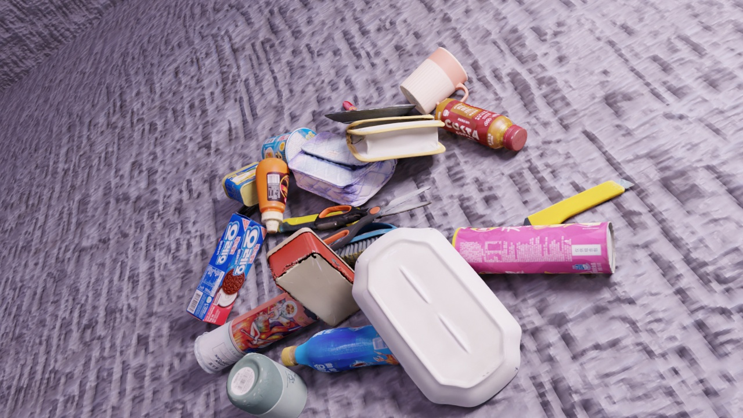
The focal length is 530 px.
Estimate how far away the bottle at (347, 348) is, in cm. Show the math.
Edges: (281, 357), (385, 343)
True size across the view ≈ 15.9 cm
Apparent size = √((385 - 281)² + (357 - 343)²) = 105 px
Distance from the camera = focal length × true size / apparent size = 530 × 15.9 / 105 = 80.3 cm
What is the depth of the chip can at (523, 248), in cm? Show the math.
Edges: (455, 248), (615, 248)
True size across the view ≈ 22.3 cm
Apparent size = 615 - 455 = 160 px
Distance from the camera = focal length × true size / apparent size = 530 × 22.3 / 160 = 73.9 cm
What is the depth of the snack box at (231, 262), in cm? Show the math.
Edges: (251, 219), (203, 321)
True size across the view ≈ 21.3 cm
Apparent size = √((251 - 203)² + (321 - 219)²) = 113 px
Distance from the camera = focal length × true size / apparent size = 530 × 21.3 / 113 = 99.9 cm
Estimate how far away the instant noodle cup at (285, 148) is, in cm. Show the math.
Edges: (261, 152), (316, 134)
True size across the view ≈ 12.3 cm
Apparent size = √((316 - 261)² + (152 - 134)²) = 58 px
Distance from the camera = focal length × true size / apparent size = 530 × 12.3 / 58 = 112.4 cm
